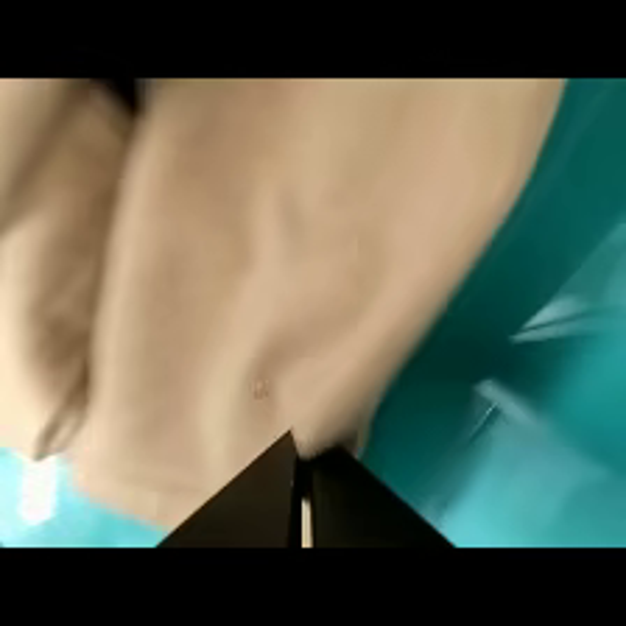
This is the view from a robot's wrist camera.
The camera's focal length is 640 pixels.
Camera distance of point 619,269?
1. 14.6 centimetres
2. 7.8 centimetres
1.
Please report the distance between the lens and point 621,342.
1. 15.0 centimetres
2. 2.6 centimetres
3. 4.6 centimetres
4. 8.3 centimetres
1.
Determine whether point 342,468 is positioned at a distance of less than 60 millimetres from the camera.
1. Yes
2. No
2.
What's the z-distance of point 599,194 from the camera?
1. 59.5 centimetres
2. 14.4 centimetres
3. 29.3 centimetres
2.
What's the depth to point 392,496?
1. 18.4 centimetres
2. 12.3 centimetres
2.
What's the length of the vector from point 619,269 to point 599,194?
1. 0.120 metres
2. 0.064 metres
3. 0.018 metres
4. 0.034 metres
3.
